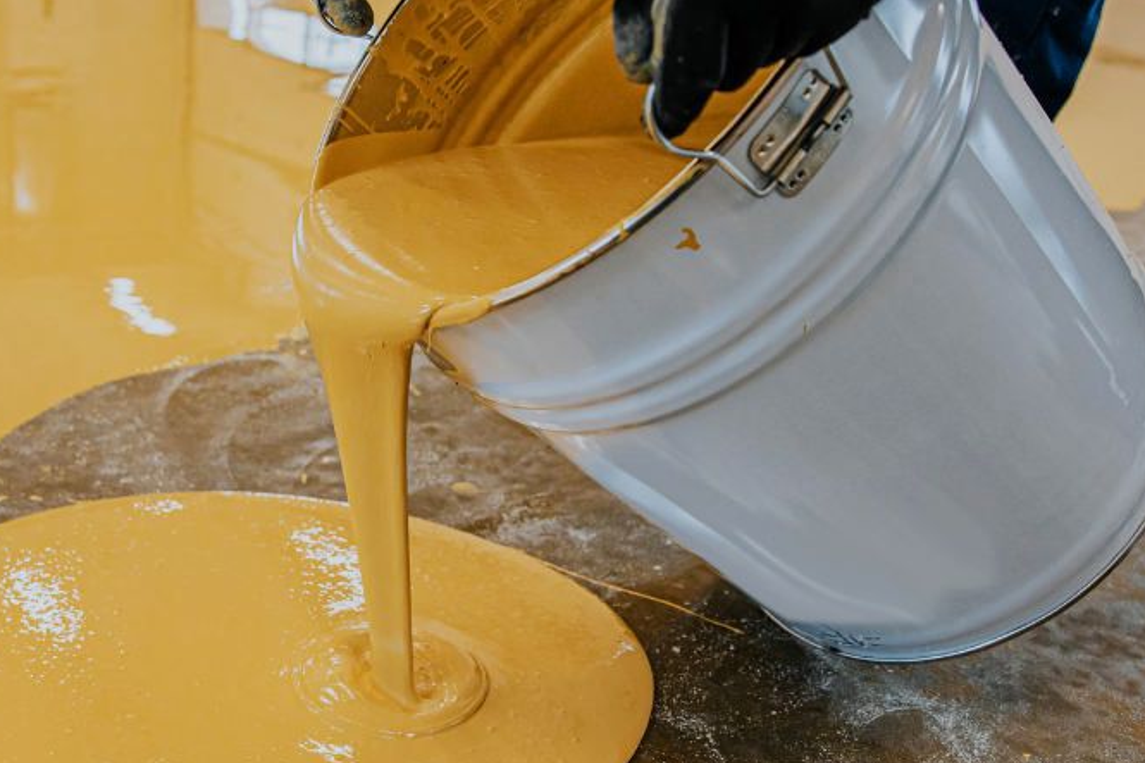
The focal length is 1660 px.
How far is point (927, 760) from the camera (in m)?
0.846
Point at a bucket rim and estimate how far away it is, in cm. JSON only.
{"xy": [687, 171], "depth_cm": 61.7}
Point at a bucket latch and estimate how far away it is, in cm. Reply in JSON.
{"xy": [777, 130], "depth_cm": 62.5}
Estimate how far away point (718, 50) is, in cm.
60.8
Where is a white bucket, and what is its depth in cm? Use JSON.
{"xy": [818, 305], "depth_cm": 66.9}
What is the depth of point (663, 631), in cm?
94.0
